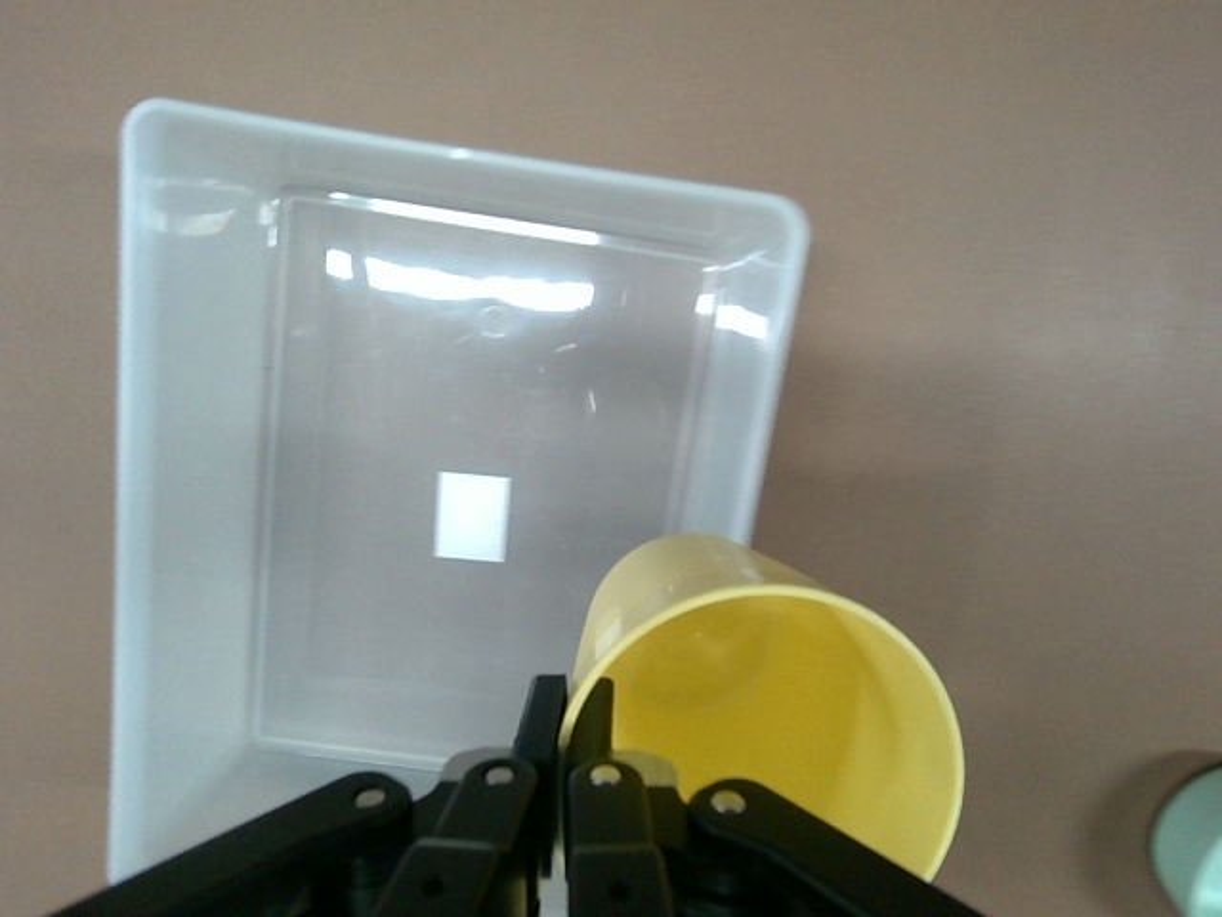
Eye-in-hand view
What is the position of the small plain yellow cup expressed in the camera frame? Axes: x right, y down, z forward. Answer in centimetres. (3.8, 6.0, 21.4)
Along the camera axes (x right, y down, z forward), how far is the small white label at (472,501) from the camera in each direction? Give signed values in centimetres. (-7.5, 1.8, 38.4)
